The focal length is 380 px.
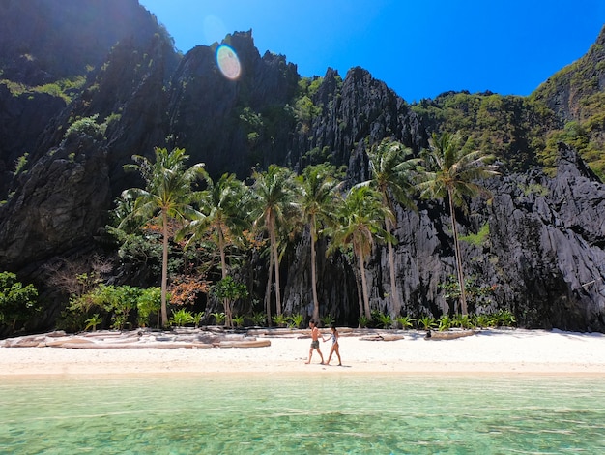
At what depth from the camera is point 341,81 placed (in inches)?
3031

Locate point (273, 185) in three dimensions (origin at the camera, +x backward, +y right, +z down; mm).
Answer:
(-29438, -2223, -3277)

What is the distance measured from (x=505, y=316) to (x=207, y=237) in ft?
92.5

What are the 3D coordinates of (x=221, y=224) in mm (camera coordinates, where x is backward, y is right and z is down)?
(-30047, -6421, -269)

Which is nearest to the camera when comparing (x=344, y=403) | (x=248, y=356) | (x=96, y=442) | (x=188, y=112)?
(x=96, y=442)

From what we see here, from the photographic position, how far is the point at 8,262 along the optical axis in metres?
40.1

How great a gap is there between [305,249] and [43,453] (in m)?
32.1

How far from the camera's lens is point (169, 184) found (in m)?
25.5

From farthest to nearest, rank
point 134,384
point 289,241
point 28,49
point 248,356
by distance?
point 28,49 > point 289,241 > point 248,356 > point 134,384

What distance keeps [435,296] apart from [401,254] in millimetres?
5419

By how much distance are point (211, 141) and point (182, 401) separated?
58.2 m

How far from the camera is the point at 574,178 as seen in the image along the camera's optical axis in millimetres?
27156

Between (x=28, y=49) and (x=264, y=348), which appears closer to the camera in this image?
(x=264, y=348)

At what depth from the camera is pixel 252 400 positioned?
8719 millimetres

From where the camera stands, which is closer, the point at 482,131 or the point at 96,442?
the point at 96,442

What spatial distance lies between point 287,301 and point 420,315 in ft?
38.6

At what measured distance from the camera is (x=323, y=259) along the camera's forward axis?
36906mm

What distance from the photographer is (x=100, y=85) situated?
2327 inches

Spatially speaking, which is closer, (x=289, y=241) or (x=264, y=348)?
(x=264, y=348)

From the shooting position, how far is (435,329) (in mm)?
25328

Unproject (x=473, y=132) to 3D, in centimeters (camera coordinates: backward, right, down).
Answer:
(-6794, 3069, -1713)

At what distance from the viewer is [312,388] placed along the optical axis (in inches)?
397

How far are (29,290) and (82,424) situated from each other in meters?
30.3
